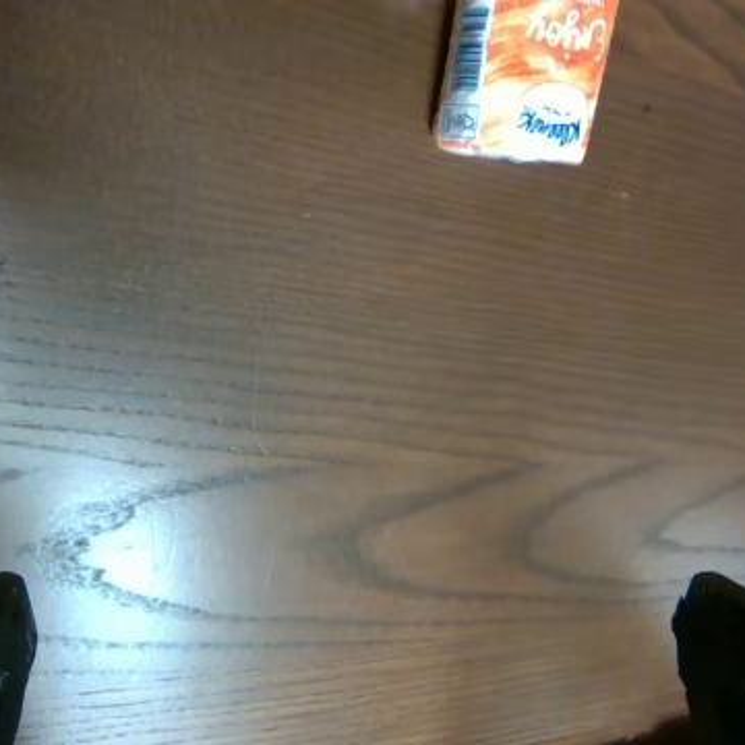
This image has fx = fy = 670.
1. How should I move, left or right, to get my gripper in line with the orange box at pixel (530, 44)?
right
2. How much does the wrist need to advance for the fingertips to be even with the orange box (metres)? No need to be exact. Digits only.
0.18
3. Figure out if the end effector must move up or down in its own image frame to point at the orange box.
up
